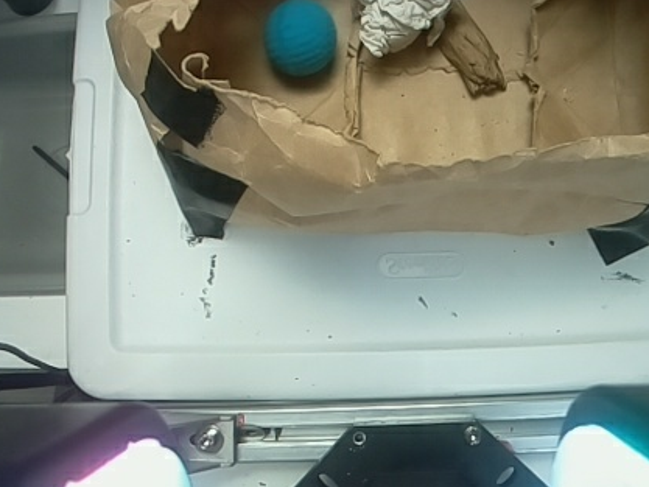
(1) What's the range from the camera to the white lid near 422,308?
[A] 284 millimeters
[B] 1238 millimeters
[C] 2584 millimeters
[D] 593 millimeters
Solution: [A] 284 millimeters
(2) The surface at 632,63 is how far from the camera?
[A] 468 millimeters
[B] 283 millimeters
Solution: [B] 283 millimeters
(3) In this image, is the surface at 246,112 over 120 millimeters away from the camera?
[A] Yes
[B] No
Solution: [A] Yes
(4) How far is the surface at 595,119 from where the picture was taken?
[A] 287 millimeters
[B] 146 millimeters
Solution: [A] 287 millimeters
